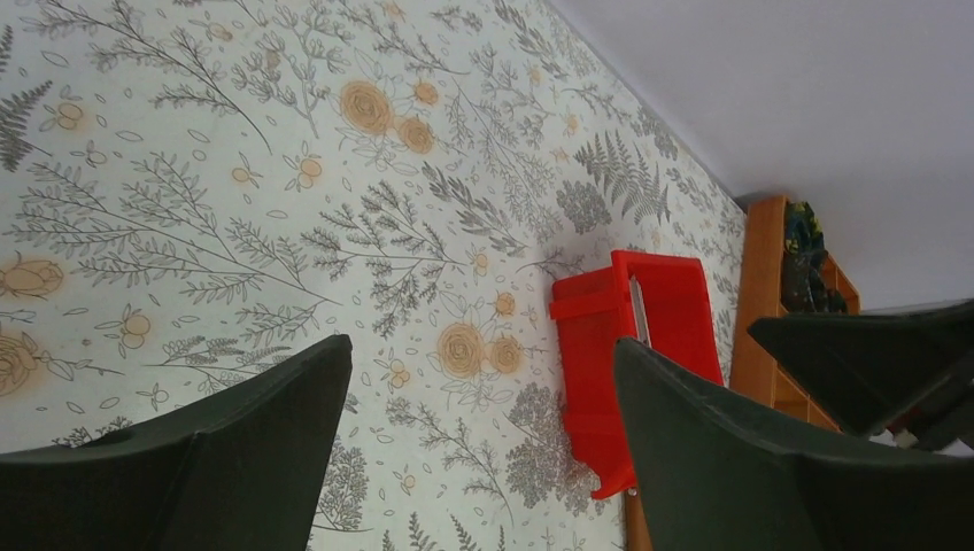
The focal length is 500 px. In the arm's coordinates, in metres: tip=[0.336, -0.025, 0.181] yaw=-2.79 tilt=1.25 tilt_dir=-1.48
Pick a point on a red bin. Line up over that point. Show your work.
Red bin: at (593, 316)
Spot straight below the gripper: (301, 381)
Gap right in the image: about 0.198 m
Gap up in the image: about 0.056 m
Image right, in the arm's axes = (cos(yaw), sin(yaw)) = (cos(-2.79), sin(-2.79)) = (-0.939, -0.344)
Image up, in the arm's axes = (-sin(yaw), cos(yaw)) = (0.344, -0.939)
Move = gap right * image right + gap up * image up = 0.198 * (-0.939, -0.344) + 0.056 * (0.344, -0.939) = (-0.167, -0.121) m
Goal = tip + move = (0.336, -0.025) + (-0.167, -0.121) = (0.169, -0.146) m
Distance to move = sqrt((-0.167)^2 + (-0.121)^2) = 0.206 m
Lined up already (within 0.02 m)? 0.206 >= 0.02, so no
